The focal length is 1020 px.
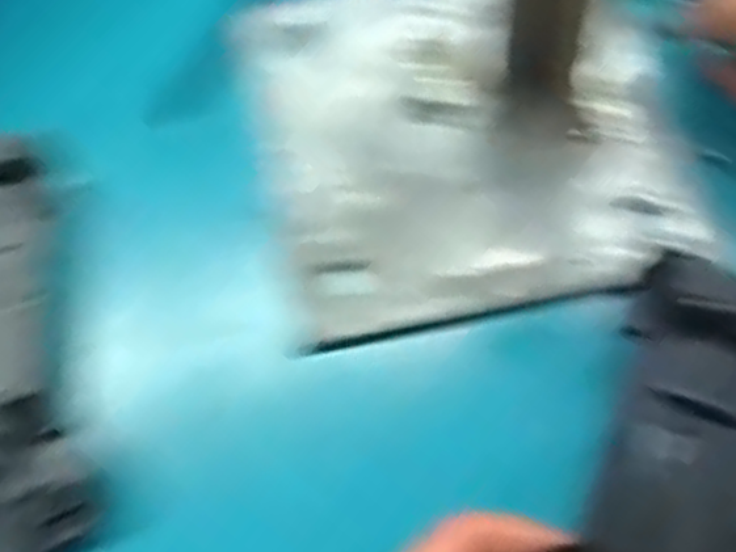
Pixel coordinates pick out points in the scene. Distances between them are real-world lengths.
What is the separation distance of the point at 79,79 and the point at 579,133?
0.989ft

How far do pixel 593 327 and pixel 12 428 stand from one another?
0.251m

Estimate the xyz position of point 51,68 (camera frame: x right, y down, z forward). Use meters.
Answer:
(-0.183, -0.121, 0.588)

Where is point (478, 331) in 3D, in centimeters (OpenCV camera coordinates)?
(5.0, 2.4, 46.5)

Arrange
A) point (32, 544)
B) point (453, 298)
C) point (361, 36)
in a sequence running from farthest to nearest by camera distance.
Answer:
point (361, 36) → point (453, 298) → point (32, 544)

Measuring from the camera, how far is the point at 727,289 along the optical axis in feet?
1.404

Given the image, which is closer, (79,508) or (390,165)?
(79,508)

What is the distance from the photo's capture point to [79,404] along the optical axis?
44.3 centimetres

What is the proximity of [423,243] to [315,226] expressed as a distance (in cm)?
5.2

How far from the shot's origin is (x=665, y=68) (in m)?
0.506

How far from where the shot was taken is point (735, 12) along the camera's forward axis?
452 millimetres

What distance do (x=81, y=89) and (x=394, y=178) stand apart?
0.734 ft

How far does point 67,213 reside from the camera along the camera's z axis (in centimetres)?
48.2

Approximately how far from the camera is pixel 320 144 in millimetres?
498

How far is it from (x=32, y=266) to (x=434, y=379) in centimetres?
18.8

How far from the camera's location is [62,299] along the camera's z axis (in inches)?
18.15

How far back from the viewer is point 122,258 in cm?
47.5

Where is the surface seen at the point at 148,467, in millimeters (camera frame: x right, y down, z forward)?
(-91, 79, 440)

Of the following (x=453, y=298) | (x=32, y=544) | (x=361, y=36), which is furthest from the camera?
(x=361, y=36)

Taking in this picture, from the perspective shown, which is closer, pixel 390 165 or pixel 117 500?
pixel 117 500

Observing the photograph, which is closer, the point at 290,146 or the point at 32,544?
the point at 32,544

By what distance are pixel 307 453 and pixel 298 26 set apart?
0.221 metres

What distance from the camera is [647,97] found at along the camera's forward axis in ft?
1.650
